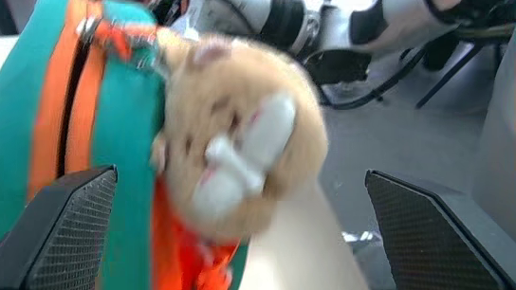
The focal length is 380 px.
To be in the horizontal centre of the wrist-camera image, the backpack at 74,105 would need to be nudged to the right.
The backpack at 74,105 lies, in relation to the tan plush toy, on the left side of it in the image.
